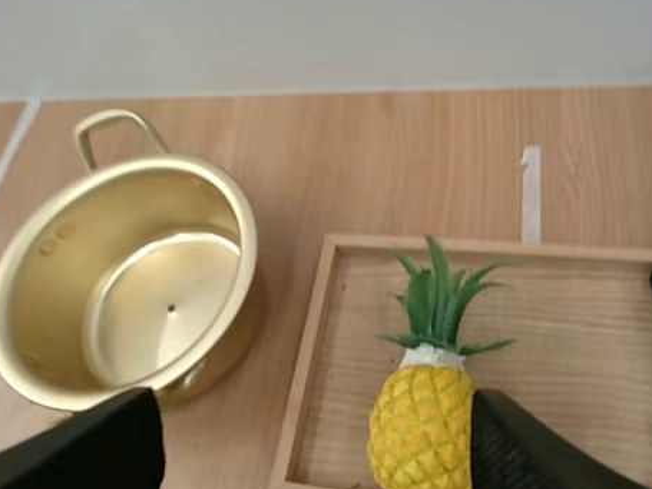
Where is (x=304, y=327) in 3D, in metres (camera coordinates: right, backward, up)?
(-0.012, -0.334, -0.050)

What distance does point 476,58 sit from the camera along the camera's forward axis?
0.400m

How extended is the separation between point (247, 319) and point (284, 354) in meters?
0.036

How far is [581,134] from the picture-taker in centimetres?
37.9

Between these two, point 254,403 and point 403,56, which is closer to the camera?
point 254,403

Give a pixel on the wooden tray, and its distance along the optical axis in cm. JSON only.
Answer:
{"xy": [589, 316], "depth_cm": 30.6}

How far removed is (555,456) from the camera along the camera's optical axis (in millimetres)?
78

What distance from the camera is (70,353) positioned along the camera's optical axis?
1.211 feet

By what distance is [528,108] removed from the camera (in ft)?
1.317

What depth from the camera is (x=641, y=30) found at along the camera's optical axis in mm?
350

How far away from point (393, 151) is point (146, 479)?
33.6cm

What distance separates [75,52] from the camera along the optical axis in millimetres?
482

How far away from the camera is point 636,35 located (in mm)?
354

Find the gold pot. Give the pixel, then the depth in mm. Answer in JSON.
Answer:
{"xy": [132, 283], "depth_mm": 403}

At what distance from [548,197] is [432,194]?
78mm

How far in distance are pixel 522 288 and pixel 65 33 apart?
40.4cm

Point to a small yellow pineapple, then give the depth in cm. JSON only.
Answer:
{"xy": [427, 409], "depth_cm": 24.9}

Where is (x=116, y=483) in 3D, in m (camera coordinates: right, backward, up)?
(-0.036, -0.099, -0.042)

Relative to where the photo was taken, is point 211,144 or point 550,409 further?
point 211,144
